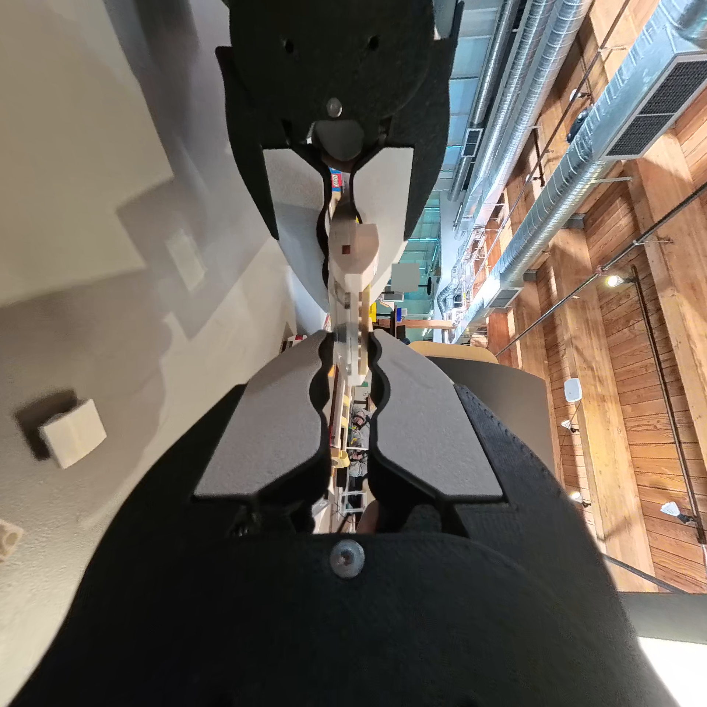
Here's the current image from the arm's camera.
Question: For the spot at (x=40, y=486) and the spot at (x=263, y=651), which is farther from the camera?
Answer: My answer is the spot at (x=40, y=486).

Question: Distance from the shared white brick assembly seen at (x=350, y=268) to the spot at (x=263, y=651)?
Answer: Somewhere around 106 mm.

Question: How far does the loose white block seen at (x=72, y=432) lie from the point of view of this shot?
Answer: About 97 mm.

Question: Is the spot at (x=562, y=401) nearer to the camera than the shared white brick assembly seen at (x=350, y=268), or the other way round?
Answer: The shared white brick assembly seen at (x=350, y=268) is the nearer one.

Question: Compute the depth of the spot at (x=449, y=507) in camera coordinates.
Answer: The spot at (x=449, y=507) sits about 62 mm away.

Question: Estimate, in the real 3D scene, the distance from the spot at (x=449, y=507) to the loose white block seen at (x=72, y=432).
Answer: I'd say 117 mm.

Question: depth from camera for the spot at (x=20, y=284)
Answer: Somewhere near 86 mm.

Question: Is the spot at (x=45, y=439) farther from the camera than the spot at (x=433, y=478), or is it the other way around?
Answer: The spot at (x=45, y=439) is farther.

